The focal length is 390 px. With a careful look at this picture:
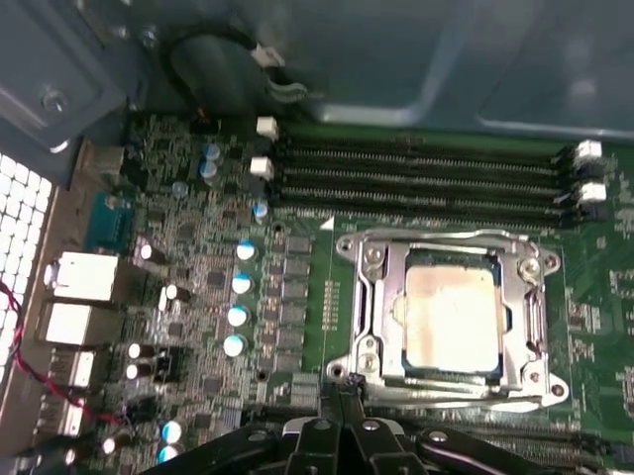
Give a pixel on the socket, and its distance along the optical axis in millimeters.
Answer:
[446,392], 165 millimeters

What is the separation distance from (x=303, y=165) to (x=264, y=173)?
2.4 centimetres

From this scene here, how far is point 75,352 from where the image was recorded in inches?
6.20

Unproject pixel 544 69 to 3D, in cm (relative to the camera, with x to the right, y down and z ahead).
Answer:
(9.0, -6.8, 15.3)

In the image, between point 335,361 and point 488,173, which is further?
point 488,173

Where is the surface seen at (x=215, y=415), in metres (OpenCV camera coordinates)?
(-0.043, 0.074, 0.167)

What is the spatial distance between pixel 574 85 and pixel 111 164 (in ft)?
0.647

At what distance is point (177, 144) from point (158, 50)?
0.175 ft

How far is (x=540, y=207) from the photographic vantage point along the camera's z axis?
0.607 ft

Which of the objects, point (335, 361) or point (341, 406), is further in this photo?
point (335, 361)

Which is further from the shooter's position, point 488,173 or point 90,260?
point 488,173

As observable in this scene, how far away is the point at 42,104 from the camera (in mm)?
124

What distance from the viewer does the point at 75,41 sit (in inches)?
4.73

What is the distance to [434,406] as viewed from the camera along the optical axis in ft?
0.540

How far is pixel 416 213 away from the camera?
0.610 ft

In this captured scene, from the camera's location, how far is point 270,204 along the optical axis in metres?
0.185

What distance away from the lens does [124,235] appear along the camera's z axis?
184 millimetres

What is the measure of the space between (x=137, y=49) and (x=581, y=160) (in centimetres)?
19.6

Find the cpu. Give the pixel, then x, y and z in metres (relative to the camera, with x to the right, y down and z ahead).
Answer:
[450, 316], at (0.057, 0.031, 0.167)
